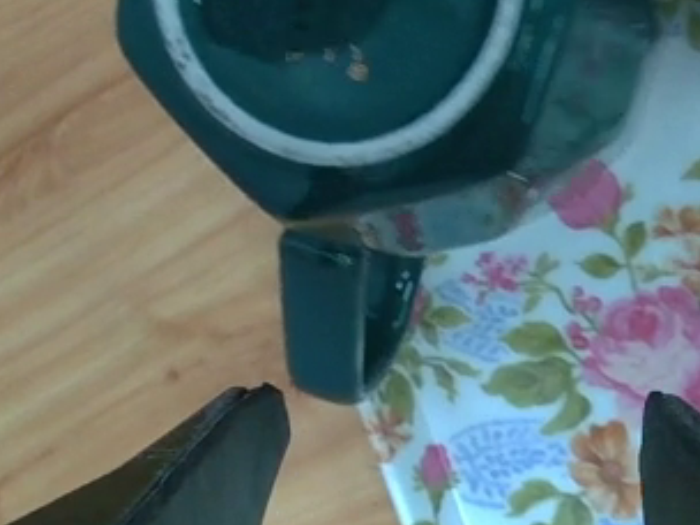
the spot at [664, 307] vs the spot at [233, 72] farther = the spot at [664, 307]
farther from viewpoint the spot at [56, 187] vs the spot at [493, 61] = the spot at [56, 187]
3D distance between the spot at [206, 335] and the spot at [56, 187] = 54 millimetres
